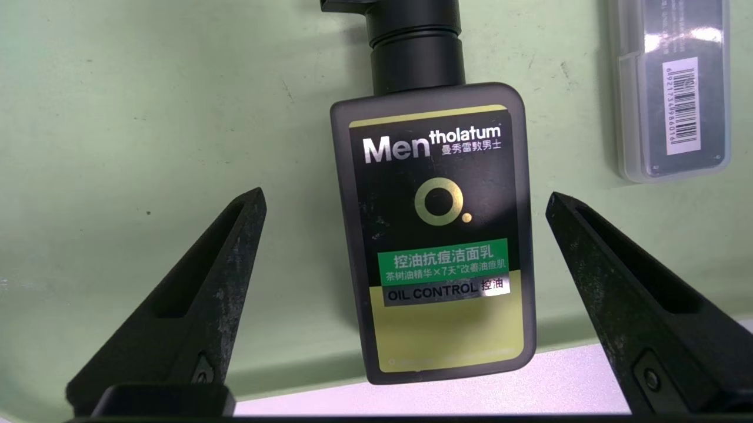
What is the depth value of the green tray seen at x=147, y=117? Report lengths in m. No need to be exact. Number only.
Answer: 0.15
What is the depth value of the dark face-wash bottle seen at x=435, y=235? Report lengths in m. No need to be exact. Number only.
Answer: 0.12
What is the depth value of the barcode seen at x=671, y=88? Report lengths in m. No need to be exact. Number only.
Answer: 0.14
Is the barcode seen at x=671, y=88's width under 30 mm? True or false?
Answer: true
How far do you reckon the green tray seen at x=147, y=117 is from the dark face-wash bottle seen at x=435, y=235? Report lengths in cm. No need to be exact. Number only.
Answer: 13
